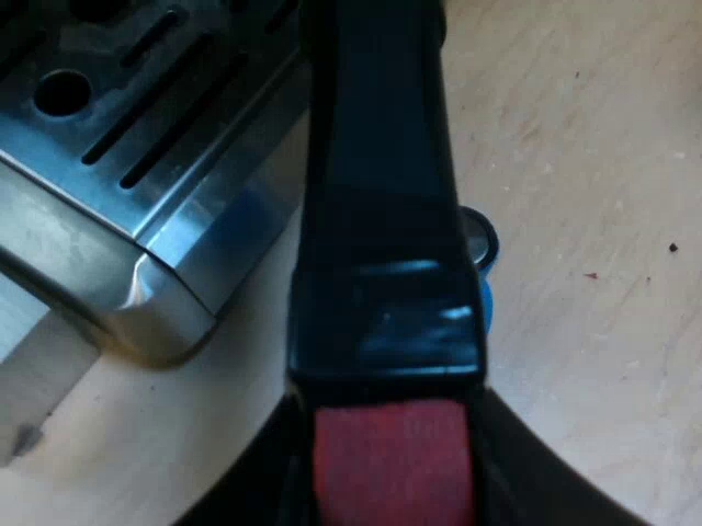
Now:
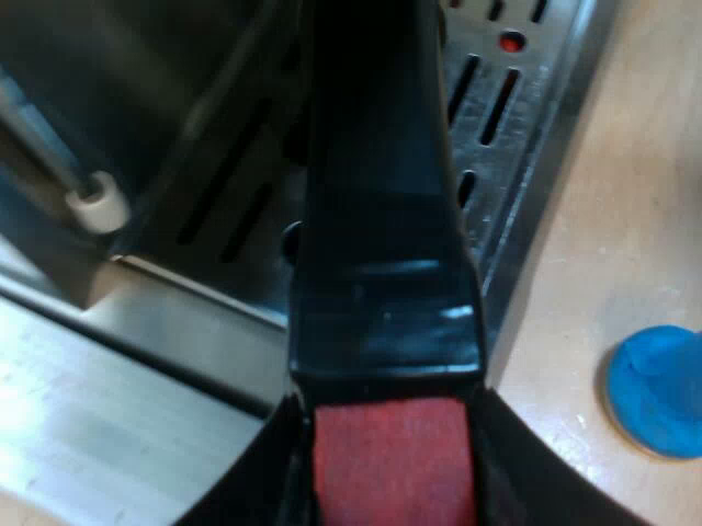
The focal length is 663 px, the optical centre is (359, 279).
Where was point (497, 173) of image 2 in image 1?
[268, 60]
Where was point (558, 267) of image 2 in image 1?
hidden
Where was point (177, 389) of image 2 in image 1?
out of view
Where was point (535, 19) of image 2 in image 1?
out of view
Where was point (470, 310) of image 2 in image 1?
moved
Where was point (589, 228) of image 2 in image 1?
hidden
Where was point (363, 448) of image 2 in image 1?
moved
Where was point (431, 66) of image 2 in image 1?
moved
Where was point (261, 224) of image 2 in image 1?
[22, 68]
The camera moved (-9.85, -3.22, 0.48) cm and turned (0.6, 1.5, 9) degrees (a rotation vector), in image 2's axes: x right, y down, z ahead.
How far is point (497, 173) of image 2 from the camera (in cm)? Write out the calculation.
Same point in image 1: (268, 60)
Lens distortion: small
Without the rotation = (268, 60) rotated by (-0.6, -1.5, -9) degrees = (218, 85)
Shift in x = 218 − 497 = -279 px
Pixels from centre = 218 − 359 = -141 px
Depth = (focal length × move right − pixels from centre × move ahead) / shift = (663 × (-9.85) − (-141) × 0.48) / (-279) = (-6530.55 − (-67.68)) / (-279) = -6462.87 / (-279) = 23.2 cm
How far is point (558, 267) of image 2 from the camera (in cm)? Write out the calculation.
Same point in image 1: hidden, so can't triangulate
Depth ≈ 28.2 cm
